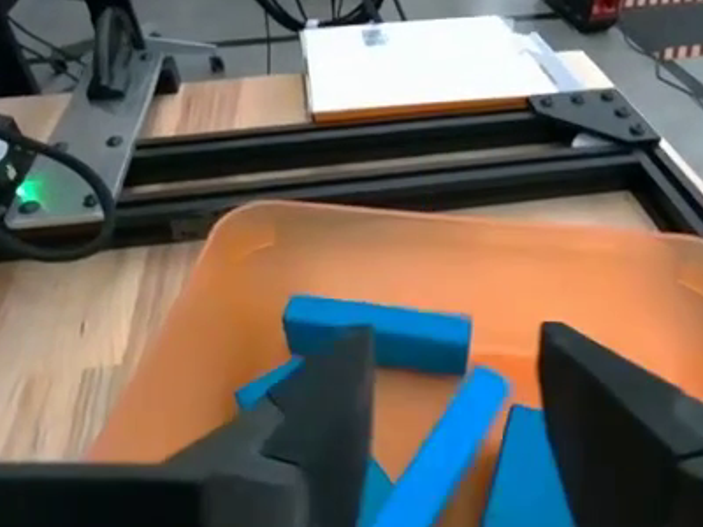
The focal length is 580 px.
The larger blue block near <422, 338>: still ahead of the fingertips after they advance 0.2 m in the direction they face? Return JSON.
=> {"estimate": false}
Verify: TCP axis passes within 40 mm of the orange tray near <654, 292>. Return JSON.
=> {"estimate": false}
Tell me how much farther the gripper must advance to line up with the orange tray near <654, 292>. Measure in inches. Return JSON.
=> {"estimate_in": 4.2}
